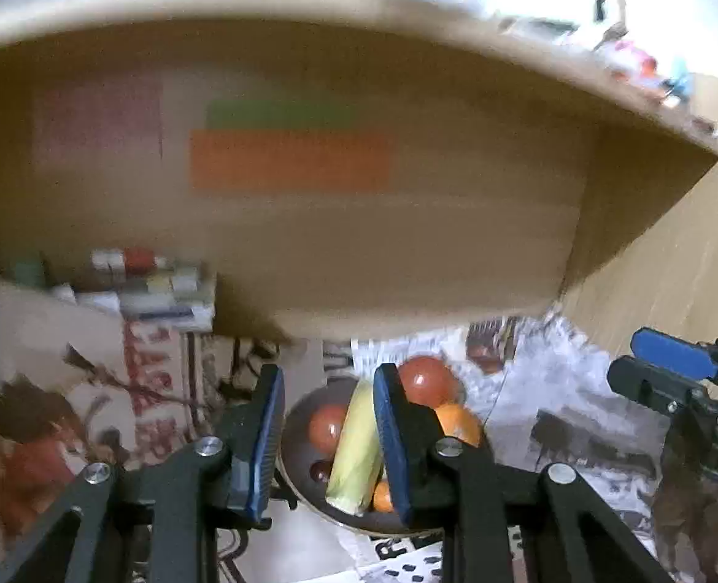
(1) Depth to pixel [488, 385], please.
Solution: About 44.9 centimeters.
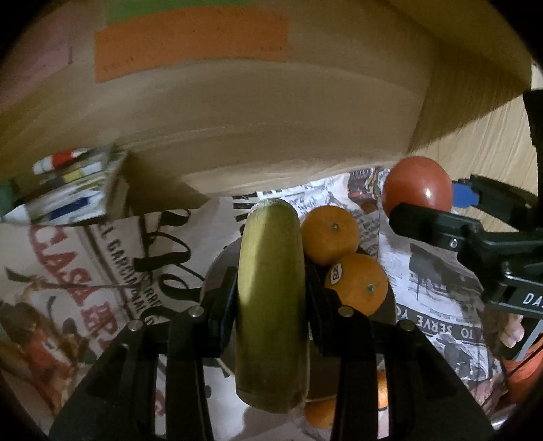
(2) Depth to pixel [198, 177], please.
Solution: About 24.9 centimeters.
